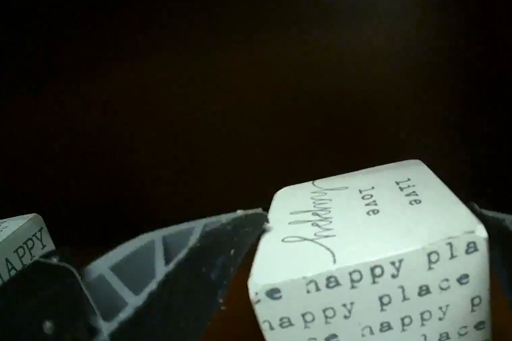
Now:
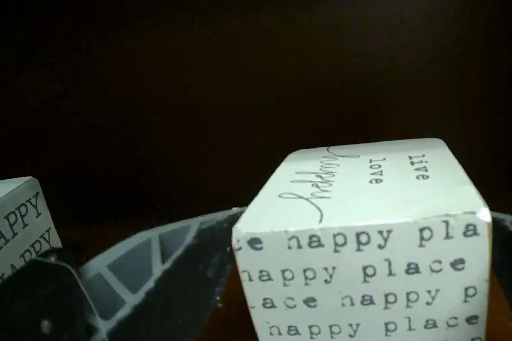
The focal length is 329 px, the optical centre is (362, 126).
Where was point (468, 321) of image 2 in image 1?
moved
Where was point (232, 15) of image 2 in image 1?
[222, 44]
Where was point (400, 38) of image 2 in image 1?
[379, 58]
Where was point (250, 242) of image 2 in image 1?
moved
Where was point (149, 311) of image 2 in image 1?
on the gripper
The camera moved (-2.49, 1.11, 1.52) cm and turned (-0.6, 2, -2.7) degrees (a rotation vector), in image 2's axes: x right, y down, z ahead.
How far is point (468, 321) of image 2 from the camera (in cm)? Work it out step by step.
Same point in image 1: it moved, so can't triangulate
Depth ≈ 9.2 cm
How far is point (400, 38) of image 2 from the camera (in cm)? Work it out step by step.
Same point in image 1: (379, 58)
Lens distortion: small
Without the rotation = (379, 58) rotated by (0.6, -2, 2.7) degrees = (371, 55)
Shift in x = 371 - 400 = -29 px
Pixels from centre = 371 - 362 = 9 px
Depth = (focal length × move right - pixels from centre × move ahead) / shift = (329 × (-2.49) - 9 × 1.52) / (-29) = (-819.21 - 13.68) / (-29) = -832.89 / (-29) = 28.7 cm
